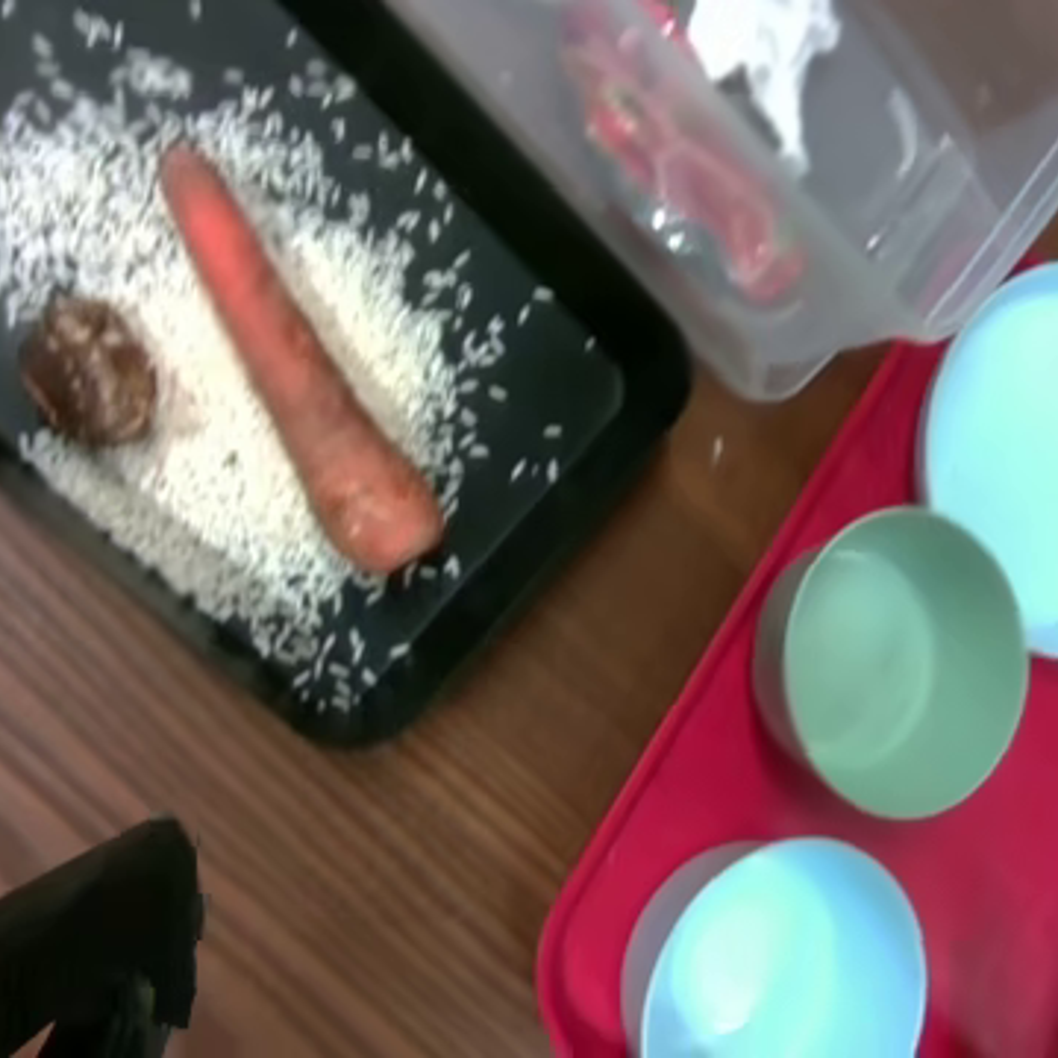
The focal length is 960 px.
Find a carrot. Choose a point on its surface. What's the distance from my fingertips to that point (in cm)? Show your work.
Where the fingertips would meet: at (660, 869), depth ≈ 9.5 cm
Carrot: at (368, 495), depth ≈ 29.1 cm
Forward = object depth - fingertip depth = 29.1 - 9.5 = 19.6 cm
Right of the fingertips ≈ -9.1 cm
Down from the fingertips ≈ -4.5 cm
Total distance = √(forward² + right² + down²) = √(19.6² + (-9.1)² + (-4.5)²) = 22.1 cm
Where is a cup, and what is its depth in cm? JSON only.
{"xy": [891, 642], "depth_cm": 41.2}
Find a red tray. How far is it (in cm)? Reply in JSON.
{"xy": [997, 862], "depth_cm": 44.1}
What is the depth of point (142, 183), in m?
0.299
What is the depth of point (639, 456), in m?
0.337
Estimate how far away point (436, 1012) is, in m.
0.328
